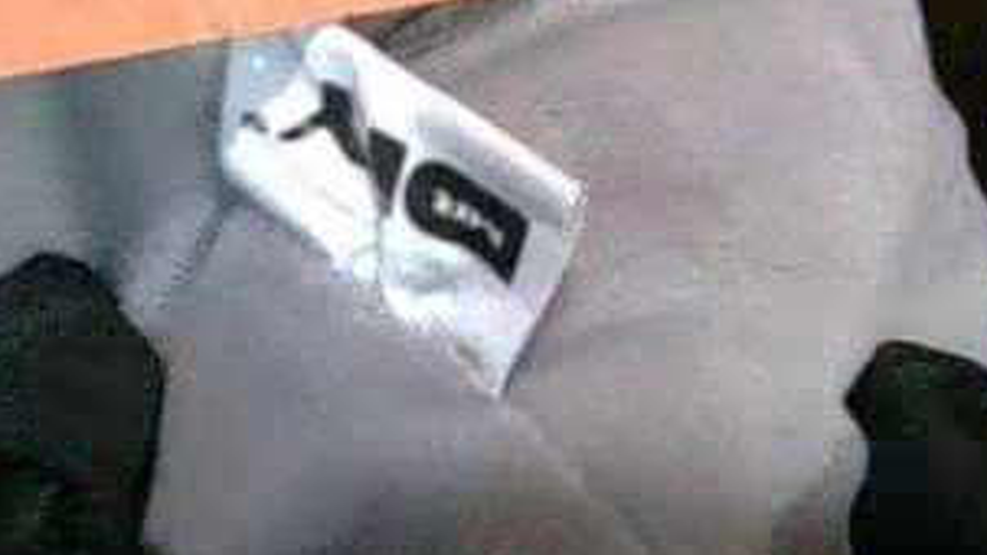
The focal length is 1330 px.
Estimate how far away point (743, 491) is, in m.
0.09
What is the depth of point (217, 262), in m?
0.10
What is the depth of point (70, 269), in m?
0.10
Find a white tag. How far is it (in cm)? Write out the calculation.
Location: (393, 177)
Endpoints: (229, 79), (549, 299)
Span in pixels = sqrt((549 - 229)^2 + (299 - 79)^2) = 388 px
Actual span ≈ 3.0 cm
Depth = focal length * actual span / span in pixels = 1330 * 3.0 / 388 = 10.3 cm
